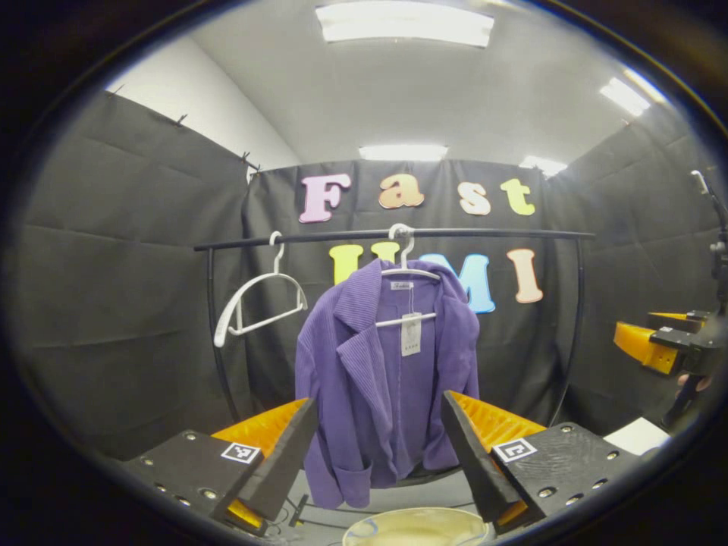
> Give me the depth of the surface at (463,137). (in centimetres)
216.2 centimetres
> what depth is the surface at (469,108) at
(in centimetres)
164.5 centimetres
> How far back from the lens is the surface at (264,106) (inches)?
71.2 inches
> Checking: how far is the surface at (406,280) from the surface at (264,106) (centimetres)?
268.3 centimetres
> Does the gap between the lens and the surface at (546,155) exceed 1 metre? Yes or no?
yes
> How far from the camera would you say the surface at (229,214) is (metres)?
1.220 metres
